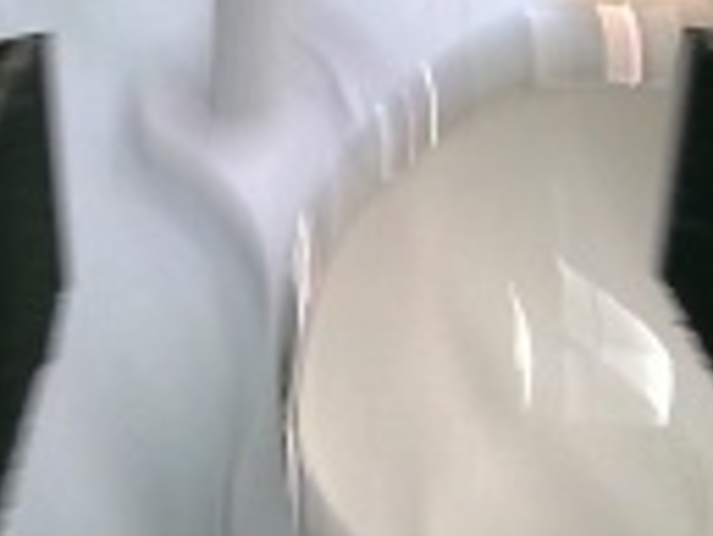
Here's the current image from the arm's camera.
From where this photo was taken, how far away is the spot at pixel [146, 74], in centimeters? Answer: About 35.2 cm
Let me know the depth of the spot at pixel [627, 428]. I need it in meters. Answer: About 0.248 m
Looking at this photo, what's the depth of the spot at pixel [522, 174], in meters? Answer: About 0.237 m
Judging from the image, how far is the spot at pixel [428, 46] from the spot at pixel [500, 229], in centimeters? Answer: About 14.3 cm
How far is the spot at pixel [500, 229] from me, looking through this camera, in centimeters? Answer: About 24.4 cm
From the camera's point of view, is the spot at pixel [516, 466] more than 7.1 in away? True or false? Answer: True
